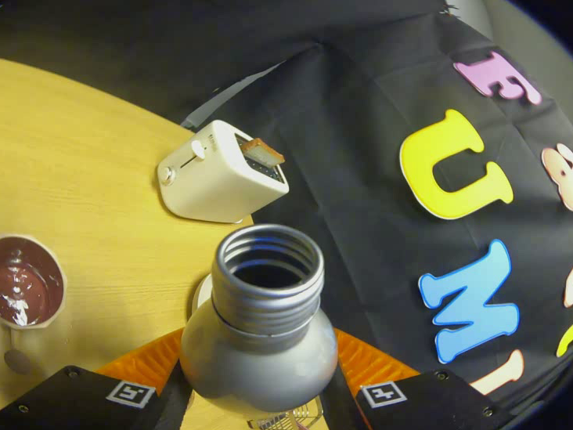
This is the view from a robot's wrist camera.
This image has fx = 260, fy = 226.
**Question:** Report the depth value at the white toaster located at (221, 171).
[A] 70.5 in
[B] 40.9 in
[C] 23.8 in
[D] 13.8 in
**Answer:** D

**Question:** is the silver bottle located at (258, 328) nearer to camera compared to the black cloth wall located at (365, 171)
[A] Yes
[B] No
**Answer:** A

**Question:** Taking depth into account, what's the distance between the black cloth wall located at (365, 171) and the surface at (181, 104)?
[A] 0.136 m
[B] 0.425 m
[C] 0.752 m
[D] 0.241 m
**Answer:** C

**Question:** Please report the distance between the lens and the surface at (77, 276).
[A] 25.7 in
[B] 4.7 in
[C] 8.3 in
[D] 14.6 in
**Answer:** C

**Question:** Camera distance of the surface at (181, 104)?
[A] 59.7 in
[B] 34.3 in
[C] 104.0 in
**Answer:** B

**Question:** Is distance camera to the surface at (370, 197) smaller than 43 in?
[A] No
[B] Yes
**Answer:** B

